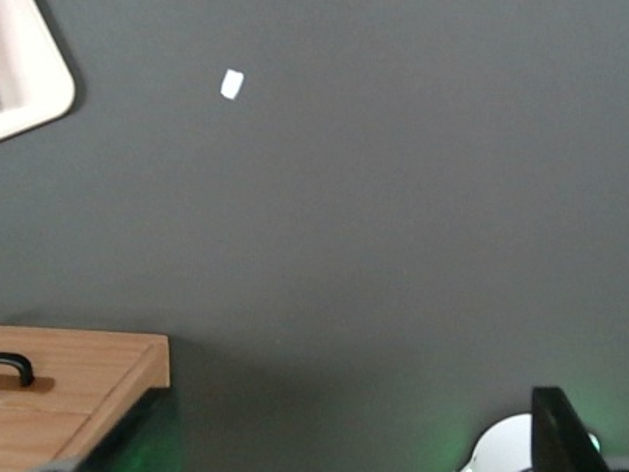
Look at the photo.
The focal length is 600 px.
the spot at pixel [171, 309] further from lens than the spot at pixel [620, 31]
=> Yes.
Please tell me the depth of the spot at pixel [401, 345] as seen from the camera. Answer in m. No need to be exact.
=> 0.74 metres.
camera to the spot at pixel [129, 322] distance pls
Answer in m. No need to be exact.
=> 0.76 metres.
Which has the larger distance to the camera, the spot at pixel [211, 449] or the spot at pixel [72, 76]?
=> The spot at pixel [211, 449].
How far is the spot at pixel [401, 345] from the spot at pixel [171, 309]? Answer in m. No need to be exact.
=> 0.28 metres.
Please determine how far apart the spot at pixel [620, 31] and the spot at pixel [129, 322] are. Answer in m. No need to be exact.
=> 0.66 metres.
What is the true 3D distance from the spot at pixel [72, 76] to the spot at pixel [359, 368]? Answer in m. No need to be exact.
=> 0.47 metres.
